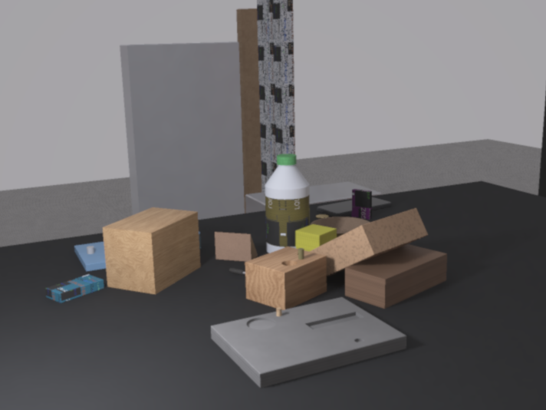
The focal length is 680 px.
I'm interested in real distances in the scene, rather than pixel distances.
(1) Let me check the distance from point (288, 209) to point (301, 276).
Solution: About 193 mm
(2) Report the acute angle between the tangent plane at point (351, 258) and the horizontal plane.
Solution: About 90 deg
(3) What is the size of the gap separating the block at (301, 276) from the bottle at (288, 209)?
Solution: About 106 mm
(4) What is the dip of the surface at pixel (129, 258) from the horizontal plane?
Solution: About 90 deg
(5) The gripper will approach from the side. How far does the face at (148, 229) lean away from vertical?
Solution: About 89 deg
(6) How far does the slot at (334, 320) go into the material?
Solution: About 5 mm
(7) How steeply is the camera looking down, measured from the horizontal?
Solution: About 14 deg
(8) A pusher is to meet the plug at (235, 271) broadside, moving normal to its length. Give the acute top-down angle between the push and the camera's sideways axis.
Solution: About 55 deg
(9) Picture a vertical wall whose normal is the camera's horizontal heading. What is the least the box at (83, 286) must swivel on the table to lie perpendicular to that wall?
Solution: About 41 deg
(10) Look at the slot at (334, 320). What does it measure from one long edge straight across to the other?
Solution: About 18 mm
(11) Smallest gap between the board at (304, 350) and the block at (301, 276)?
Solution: About 28 mm
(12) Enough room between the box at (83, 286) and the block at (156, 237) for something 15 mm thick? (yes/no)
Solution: No
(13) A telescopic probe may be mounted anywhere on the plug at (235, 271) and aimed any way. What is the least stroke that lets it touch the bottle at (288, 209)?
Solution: About 95 mm
